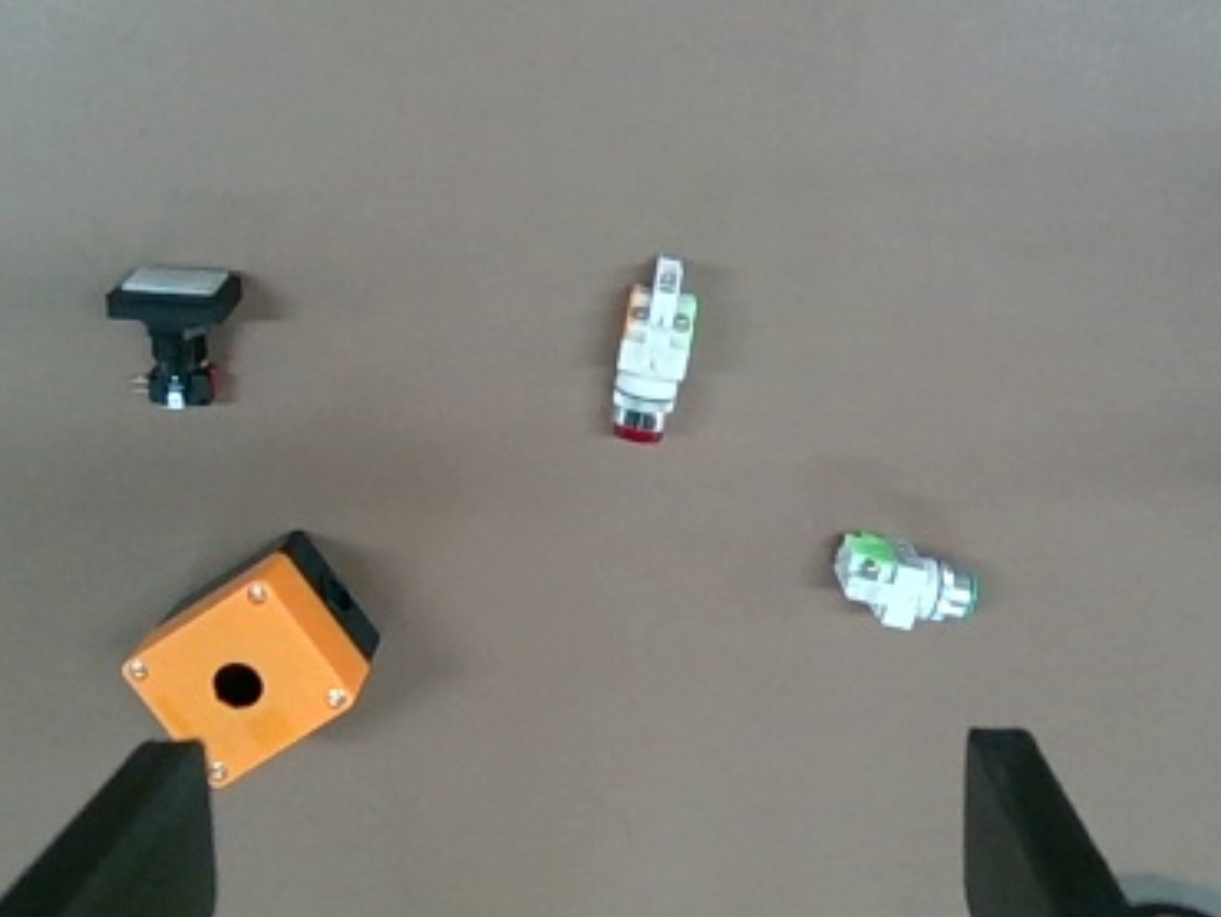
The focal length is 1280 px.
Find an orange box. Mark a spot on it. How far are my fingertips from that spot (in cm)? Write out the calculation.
Where the fingertips would meet: at (596, 764), depth ≈ 16.4 cm
Orange box: at (255, 664), depth ≈ 55.2 cm
Ahead = object depth − fingertip depth = 55.2 − 16.4 = 38.8 cm
Right of the fingertips ≈ -17.2 cm
Down from the fingertips ≈ 10.4 cm
Straight-line distance = √(ahead² + right² + down²) = √(38.8² + (-17.2)² + 10.4²) = 43.7 cm
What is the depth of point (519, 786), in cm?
63.9
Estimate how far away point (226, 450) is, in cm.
60.3
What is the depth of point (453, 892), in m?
0.65
